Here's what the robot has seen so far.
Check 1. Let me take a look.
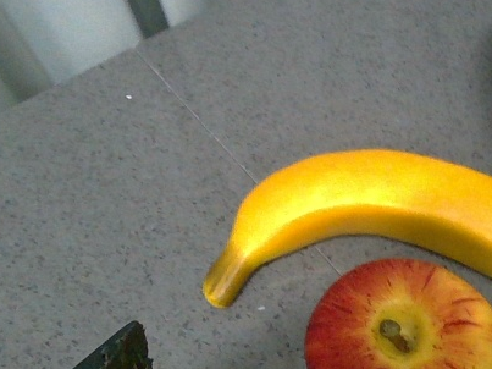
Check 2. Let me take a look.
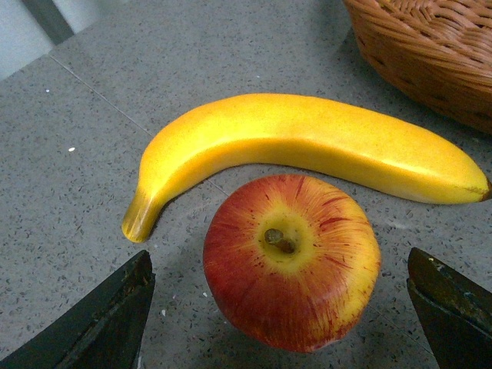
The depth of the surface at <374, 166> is 6.2 inches.
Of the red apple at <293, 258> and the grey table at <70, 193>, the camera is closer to the red apple.
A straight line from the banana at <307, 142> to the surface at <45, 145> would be 7.8 inches long.
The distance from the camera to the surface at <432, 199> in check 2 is 6.3 inches.
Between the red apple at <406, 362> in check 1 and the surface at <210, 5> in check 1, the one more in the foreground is the red apple at <406, 362> in check 1.
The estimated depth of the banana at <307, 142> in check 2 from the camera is 6.5 inches.
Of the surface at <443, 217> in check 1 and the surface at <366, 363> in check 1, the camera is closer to the surface at <366, 363> in check 1.
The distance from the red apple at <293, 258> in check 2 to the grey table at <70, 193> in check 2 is 6.6 inches.
